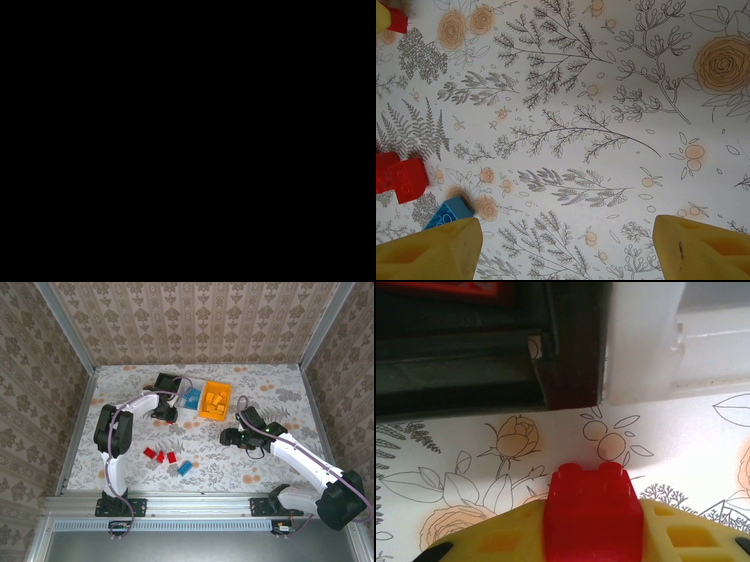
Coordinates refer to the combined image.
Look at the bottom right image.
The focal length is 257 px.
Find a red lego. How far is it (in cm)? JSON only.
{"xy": [593, 513], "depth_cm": 8.0}
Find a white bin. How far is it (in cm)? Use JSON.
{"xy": [652, 326], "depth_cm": 4.6}
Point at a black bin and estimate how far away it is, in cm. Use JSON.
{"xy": [475, 345], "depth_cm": 5.2}
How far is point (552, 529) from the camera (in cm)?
8.0
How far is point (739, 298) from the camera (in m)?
0.09
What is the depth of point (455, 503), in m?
0.11
